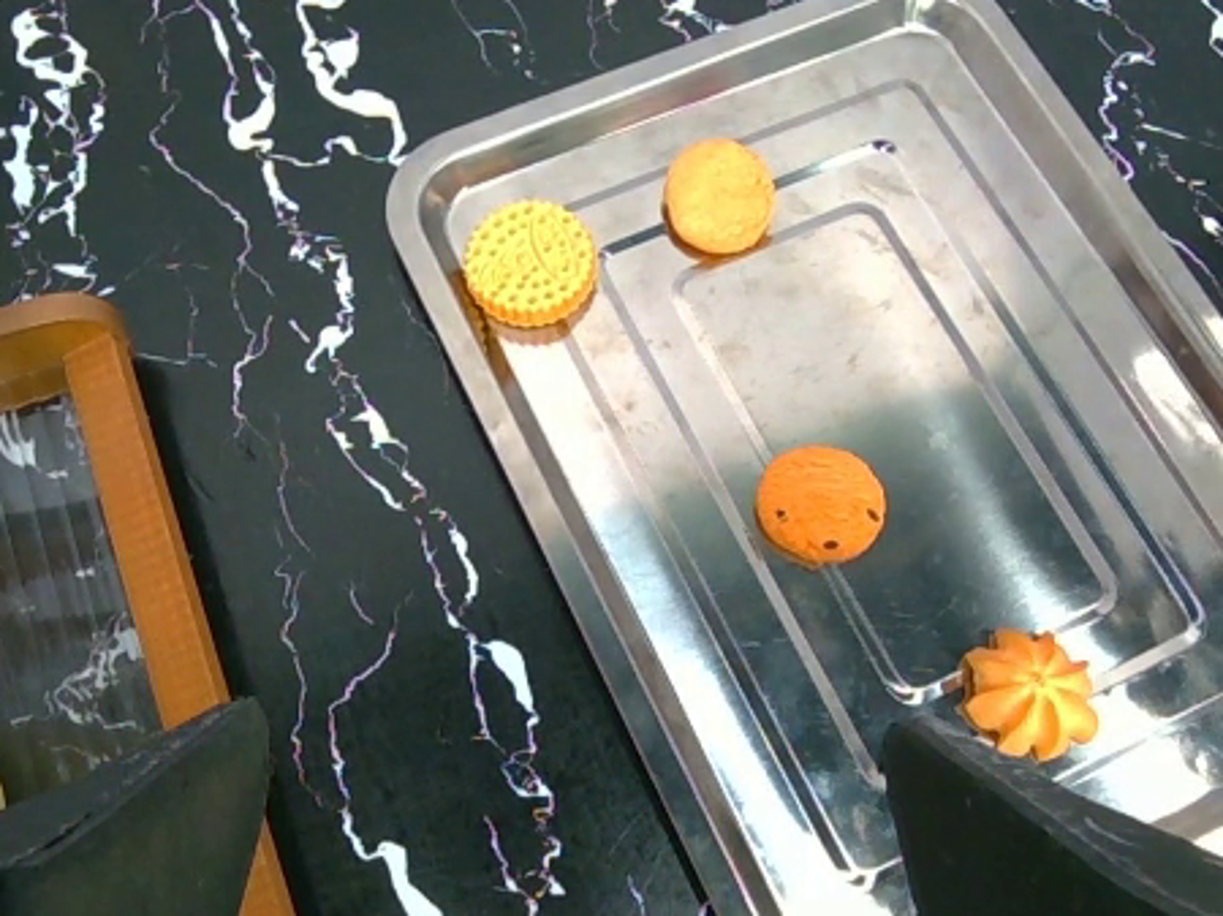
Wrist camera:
<question>To move the round orange cookie at (819, 498) toward the frame edge it is already nearest, should the wrist yaw right or left?</question>
<answer>Left</answer>
<question>If this photo were flipped top-to-bottom, which side of the round orange cookie at (819, 498) would the orange flower-shaped biscuit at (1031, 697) be on: left or right?</question>
<answer>Right</answer>
<question>With pixel columns counted from the left edge, is the centre column minus the orange flower-shaped biscuit's column negative or positive?</question>
<answer>Negative</answer>
<question>Reading the picture downward from its upper edge, which comes last, the round orange cookie at (819, 498) or the yellowish cookie at (528, 254)?</question>
<answer>The round orange cookie</answer>
